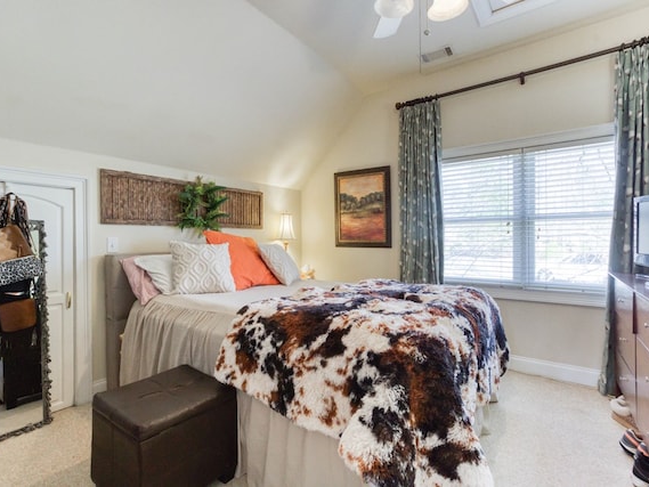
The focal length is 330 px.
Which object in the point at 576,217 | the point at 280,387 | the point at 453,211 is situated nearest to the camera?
the point at 280,387

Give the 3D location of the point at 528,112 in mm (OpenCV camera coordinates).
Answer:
(1842, -1187, 3023)

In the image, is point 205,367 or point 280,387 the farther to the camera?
point 205,367

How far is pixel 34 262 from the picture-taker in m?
2.06

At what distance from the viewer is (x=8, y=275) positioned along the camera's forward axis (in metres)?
1.94

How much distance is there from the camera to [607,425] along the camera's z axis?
7.16 ft

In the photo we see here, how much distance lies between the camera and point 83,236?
240cm

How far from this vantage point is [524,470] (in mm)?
1747

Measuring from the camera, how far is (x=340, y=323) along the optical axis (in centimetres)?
142

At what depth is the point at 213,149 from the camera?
10.4ft

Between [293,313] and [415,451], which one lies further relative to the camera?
[293,313]

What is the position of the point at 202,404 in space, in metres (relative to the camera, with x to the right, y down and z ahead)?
(-0.55, 0.72, 1.46)

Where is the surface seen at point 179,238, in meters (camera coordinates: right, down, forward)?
(-1.37, -0.04, 3.07)

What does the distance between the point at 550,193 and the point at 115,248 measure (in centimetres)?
374

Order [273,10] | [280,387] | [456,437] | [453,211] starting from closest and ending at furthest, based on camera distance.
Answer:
[456,437] → [280,387] → [273,10] → [453,211]

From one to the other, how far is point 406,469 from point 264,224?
3229 mm

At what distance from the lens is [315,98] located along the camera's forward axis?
3.45 m

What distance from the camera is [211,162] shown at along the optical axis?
325 cm

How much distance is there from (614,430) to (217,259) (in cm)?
291

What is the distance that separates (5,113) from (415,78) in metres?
3.49

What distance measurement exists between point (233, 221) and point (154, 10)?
1.97 meters

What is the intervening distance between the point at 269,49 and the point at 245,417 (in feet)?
8.84

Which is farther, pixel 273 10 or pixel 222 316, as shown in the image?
pixel 273 10
